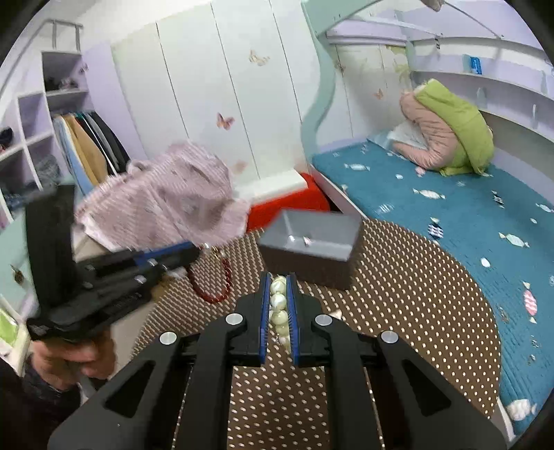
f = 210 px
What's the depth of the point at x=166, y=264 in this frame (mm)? ~162 mm.
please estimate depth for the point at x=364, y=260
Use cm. ~32.4 cm.
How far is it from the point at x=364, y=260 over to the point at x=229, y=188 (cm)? ~106.1 cm.
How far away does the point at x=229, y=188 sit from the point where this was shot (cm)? ~125.6 cm.
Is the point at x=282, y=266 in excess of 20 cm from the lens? Yes.
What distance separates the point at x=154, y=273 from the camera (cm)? ~14.2 cm.
